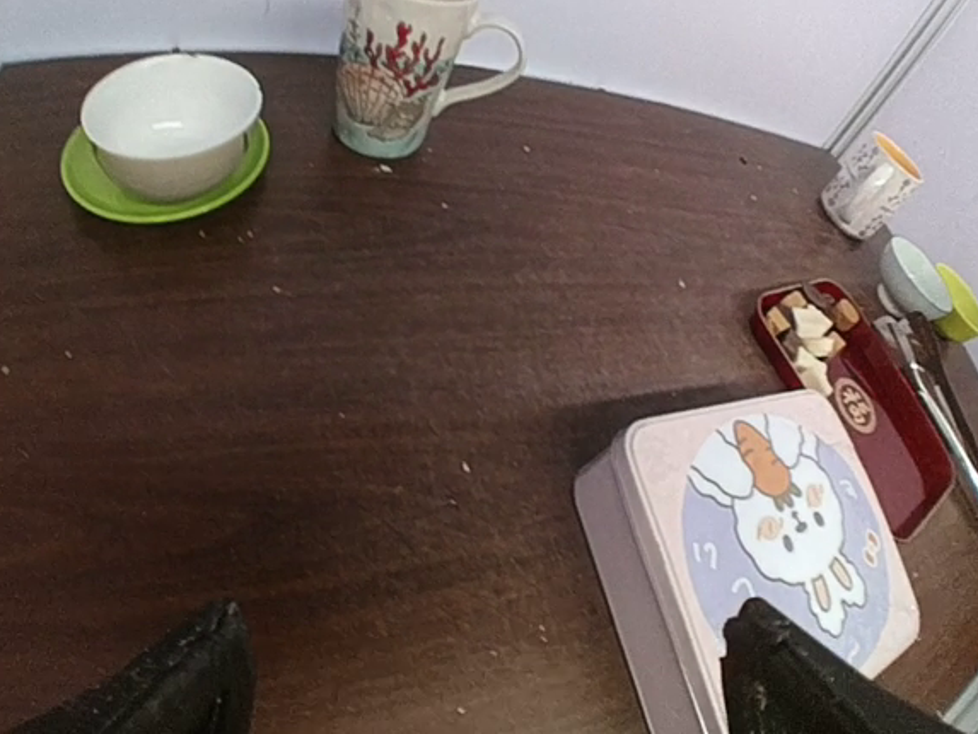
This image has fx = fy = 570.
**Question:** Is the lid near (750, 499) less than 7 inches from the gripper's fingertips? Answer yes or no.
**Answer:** no

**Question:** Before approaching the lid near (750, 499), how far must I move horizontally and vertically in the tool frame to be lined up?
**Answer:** 5.4 inches right, 3.9 inches down

